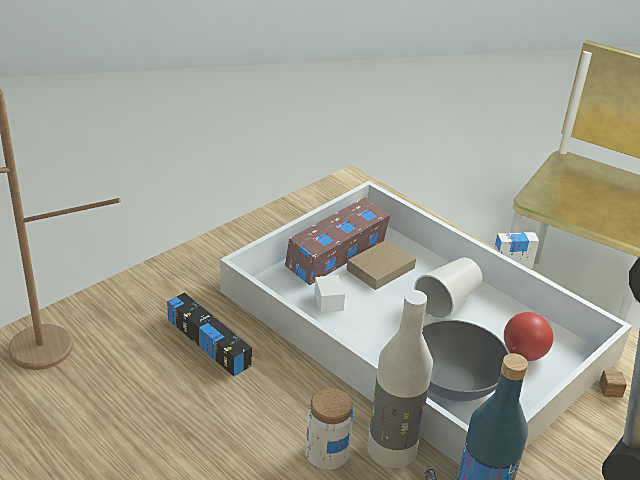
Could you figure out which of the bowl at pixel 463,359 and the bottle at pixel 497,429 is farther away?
bowl

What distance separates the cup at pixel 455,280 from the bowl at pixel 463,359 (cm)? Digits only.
14

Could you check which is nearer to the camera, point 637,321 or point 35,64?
point 637,321

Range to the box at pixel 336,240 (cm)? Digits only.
169

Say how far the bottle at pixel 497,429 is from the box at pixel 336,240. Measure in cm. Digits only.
62

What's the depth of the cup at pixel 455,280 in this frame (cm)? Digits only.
160

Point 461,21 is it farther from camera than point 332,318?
yes

